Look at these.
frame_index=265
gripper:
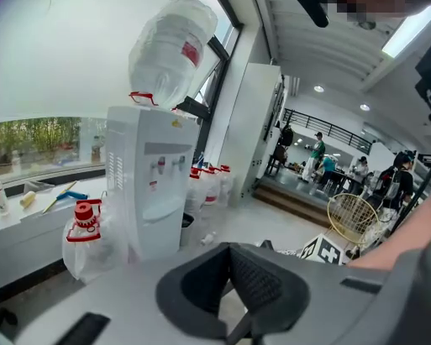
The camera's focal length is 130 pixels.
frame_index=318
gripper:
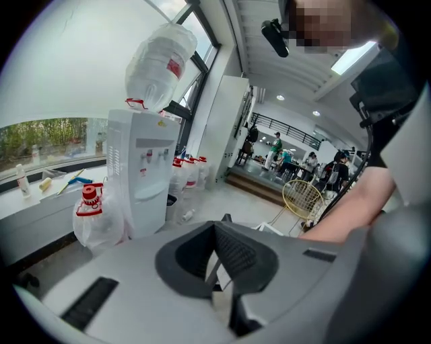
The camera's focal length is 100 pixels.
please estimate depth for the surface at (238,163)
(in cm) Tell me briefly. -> 328.2 centimetres from the camera.
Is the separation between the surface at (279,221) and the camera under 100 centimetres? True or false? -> false
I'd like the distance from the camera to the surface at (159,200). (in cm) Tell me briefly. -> Roughly 61.8 centimetres from the viewpoint.
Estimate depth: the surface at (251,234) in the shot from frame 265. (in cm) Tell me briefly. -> Roughly 116.6 centimetres from the viewpoint.
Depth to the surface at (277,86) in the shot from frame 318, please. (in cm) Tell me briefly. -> Roughly 184.3 centimetres from the viewpoint.
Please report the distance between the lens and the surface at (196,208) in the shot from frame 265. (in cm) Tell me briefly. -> It's about 103.3 centimetres away.
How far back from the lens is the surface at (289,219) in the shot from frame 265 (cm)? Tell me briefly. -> Maybe 161.7 centimetres.
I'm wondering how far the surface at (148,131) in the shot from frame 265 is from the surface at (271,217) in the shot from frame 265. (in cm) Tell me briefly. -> Approximately 173.4 centimetres.
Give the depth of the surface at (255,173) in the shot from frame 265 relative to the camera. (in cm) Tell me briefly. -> 192.8 centimetres, roughly.
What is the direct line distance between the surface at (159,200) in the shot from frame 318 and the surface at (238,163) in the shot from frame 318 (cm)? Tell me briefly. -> ~295.0 centimetres
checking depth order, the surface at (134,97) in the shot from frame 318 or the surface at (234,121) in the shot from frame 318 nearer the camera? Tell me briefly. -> The surface at (134,97) in the shot from frame 318 is closer to the camera.
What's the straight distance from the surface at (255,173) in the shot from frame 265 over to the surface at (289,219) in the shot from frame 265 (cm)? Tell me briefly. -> That's roughly 87.9 centimetres.
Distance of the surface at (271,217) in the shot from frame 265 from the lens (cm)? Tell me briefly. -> Depth: 158.9 centimetres.
